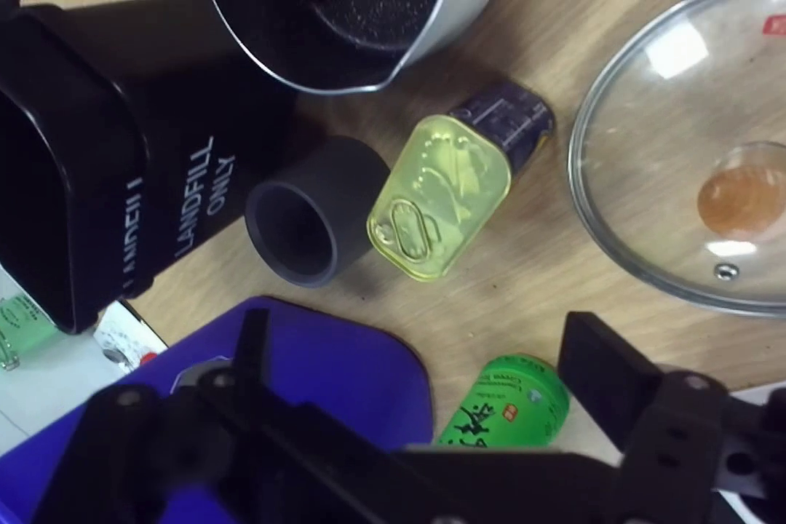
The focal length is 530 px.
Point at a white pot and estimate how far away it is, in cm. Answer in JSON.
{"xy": [446, 36], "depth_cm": 28.5}
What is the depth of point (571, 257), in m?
0.33
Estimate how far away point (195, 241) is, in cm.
41.8
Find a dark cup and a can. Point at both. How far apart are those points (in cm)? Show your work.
Dark cup: pixel (350, 193), depth: about 36.7 cm
Can: pixel (459, 196), depth: about 27.0 cm
Gap across the image: about 5.2 cm
Depth gap = 36.7 - 27.0 = 9.7 cm
Total distance = sqrt(gap across the image^2 + depth gap^2) = sqrt(5.2^2 + 9.7^2) = 11.0 cm
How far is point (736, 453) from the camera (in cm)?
11.3
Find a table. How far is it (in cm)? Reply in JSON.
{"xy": [523, 291], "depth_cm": 36.7}
